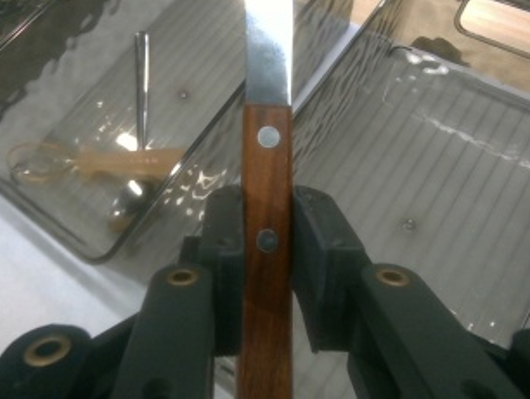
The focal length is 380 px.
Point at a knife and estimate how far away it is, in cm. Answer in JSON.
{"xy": [267, 156], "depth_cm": 8.6}
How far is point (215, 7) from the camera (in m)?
0.33
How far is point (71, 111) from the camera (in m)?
0.30
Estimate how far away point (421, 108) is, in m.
0.26
